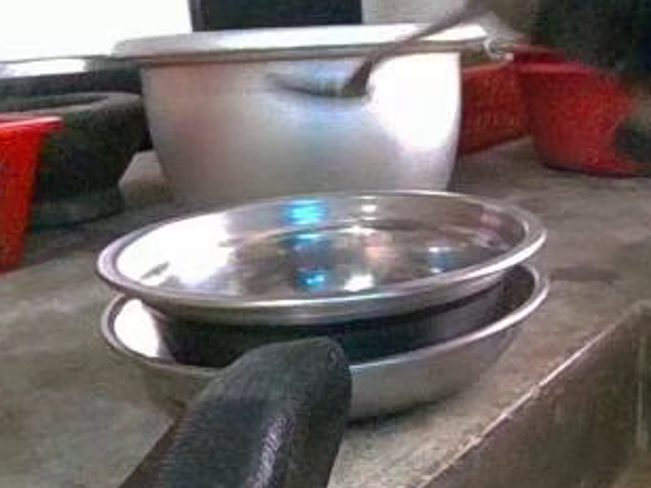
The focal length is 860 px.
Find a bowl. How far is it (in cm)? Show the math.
Location: (237, 138)
Edge pixels: (150, 122), (460, 107)
Size in the image = √((460 - 150)² + (122 - 107)²) = 310 px
Actual size ≈ 19.1 cm
Depth = focal length × actual size / size in the image = 860 × 19.1 / 310 = 53.0 cm
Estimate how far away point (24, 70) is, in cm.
71.2
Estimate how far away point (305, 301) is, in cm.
24.8
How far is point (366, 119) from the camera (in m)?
0.50
